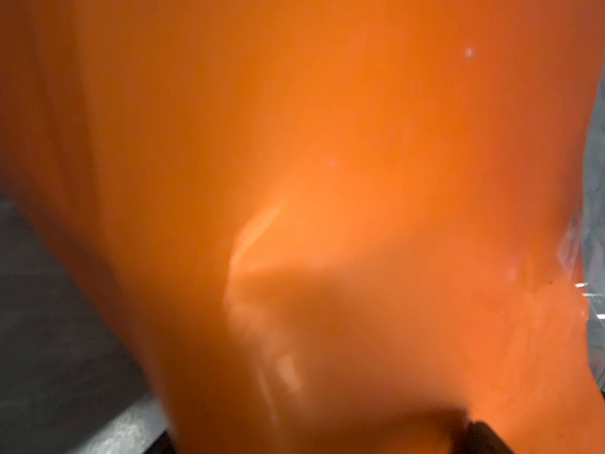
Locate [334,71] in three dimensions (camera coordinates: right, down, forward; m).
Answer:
(0.005, -0.020, 0.050)

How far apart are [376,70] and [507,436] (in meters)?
0.10

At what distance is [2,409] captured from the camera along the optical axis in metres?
0.10

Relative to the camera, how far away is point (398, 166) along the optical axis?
56mm

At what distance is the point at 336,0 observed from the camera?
49 millimetres

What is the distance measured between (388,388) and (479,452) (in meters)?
0.03

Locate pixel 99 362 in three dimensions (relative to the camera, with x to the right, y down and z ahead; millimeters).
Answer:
(-57, 36, 106)

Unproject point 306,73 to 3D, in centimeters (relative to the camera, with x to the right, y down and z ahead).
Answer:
(0.1, -1.9, 4.9)

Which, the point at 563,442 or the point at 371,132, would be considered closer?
the point at 371,132

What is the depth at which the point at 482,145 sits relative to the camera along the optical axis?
0.208ft

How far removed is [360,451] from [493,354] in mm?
45

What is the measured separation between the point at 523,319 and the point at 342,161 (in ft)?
0.26

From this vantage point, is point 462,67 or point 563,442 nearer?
point 462,67

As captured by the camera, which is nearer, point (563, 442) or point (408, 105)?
point (408, 105)

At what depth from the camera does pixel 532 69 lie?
6.6 cm

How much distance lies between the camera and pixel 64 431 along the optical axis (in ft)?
0.34

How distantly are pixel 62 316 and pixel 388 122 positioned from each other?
0.316 feet

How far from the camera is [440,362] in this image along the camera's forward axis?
80 mm

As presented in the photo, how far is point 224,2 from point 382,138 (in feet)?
0.09

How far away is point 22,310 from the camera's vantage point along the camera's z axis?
9.6cm

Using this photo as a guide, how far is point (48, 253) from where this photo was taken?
0.10 m
